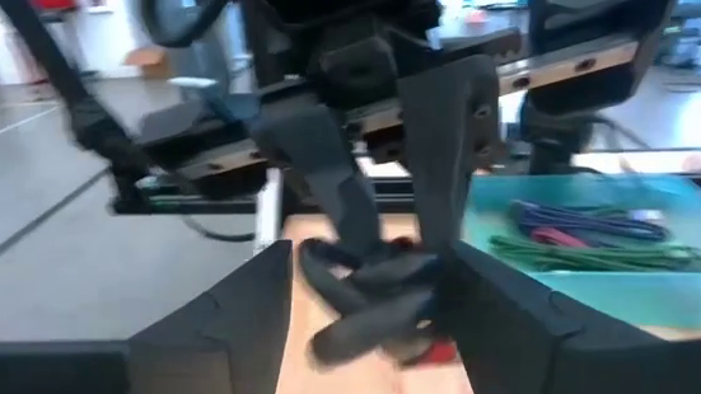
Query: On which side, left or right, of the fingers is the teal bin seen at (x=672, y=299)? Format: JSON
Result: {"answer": "right"}
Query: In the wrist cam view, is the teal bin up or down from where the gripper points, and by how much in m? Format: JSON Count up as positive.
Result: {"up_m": -0.161}
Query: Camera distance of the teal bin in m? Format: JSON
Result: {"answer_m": 0.356}
